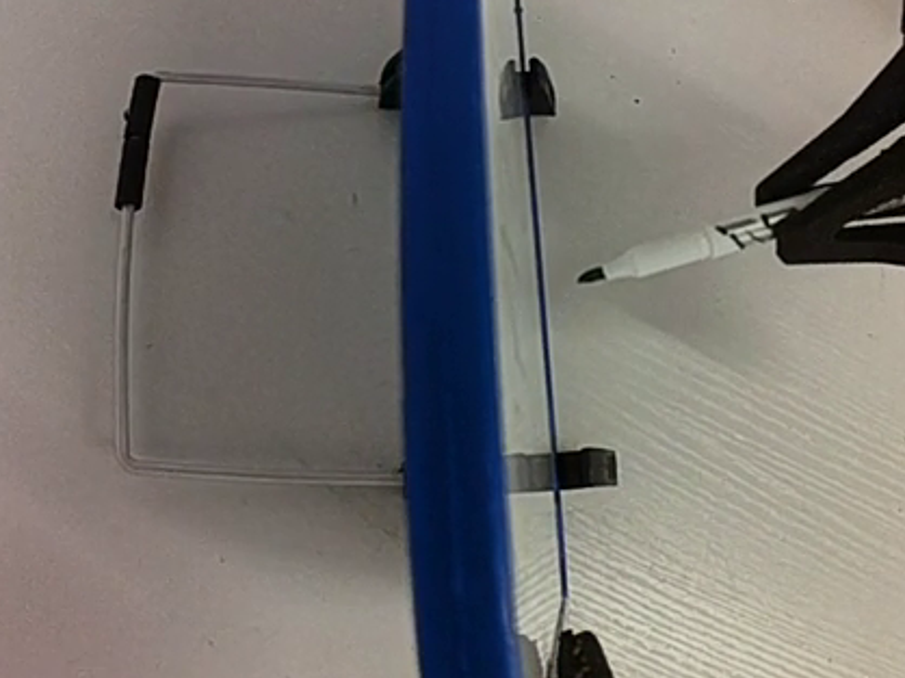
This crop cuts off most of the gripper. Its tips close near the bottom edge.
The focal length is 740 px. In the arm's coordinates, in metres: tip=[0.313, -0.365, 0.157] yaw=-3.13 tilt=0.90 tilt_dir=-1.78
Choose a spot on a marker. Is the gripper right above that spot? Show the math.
Marker: at (683, 245)
Where the gripper would land: (426, 617)
Error right in the image ≈ 0.052 m
Error up in the image ≈ 0.096 m
Image right, in the arm's axes = (cos(yaw), sin(yaw)) = (cos(-3.13), sin(-3.13)) = (-1.000, -0.012)
Image up, in the arm's axes = (-sin(yaw), cos(yaw)) = (0.012, -1.000)
Move = error right × image right + error up × image up = 0.052 × (-1.000, -0.012) + 0.096 × (0.012, -1.000) = (-0.051, -0.097) m
Target = tip + move = (0.313, -0.365) + (-0.051, -0.097) = (0.262, -0.462) m
Distance to move = √((-0.051)² + (-0.097)²) = 0.110 m
Lined up (within 0.02 m)? 0.110 ≥ 0.02, so no
